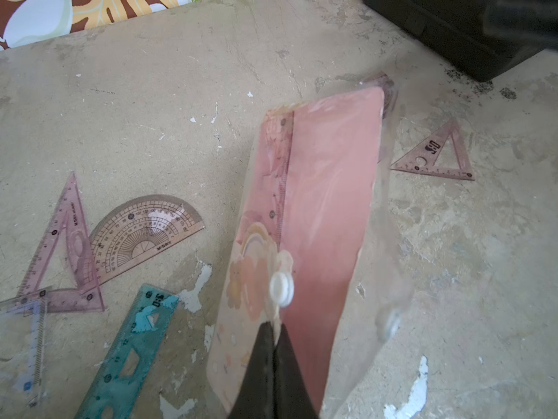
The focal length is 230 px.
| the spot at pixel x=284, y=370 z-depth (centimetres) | 7 |
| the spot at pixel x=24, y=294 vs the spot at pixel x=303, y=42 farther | spot at pixel x=303, y=42 |
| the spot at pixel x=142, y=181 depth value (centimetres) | 21 |
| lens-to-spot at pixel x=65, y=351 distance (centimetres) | 15 |
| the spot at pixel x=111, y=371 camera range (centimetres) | 15 |
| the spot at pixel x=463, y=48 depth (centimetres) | 28 |
